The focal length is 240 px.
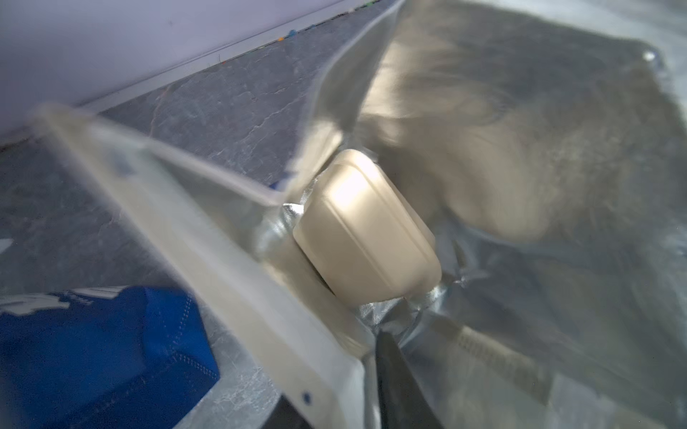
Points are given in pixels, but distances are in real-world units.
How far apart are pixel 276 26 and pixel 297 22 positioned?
33 mm

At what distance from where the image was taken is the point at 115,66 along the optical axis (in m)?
0.34

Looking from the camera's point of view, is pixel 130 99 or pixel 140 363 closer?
pixel 140 363

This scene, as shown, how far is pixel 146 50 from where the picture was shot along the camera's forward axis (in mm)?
338

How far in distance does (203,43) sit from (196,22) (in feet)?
0.09

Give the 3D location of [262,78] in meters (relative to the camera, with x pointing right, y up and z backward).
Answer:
(-0.125, 0.185, -0.357)

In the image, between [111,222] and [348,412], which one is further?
[111,222]

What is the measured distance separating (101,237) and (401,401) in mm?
425

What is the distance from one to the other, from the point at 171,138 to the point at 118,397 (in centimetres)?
28.5

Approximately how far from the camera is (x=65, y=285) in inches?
12.22

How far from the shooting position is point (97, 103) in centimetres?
34.3

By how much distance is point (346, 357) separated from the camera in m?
0.08

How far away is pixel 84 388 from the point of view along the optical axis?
0.19 m

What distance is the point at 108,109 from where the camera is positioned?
34.2 centimetres

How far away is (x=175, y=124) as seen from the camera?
13.50 inches

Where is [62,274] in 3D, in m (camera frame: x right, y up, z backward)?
(-0.368, -0.076, -0.312)
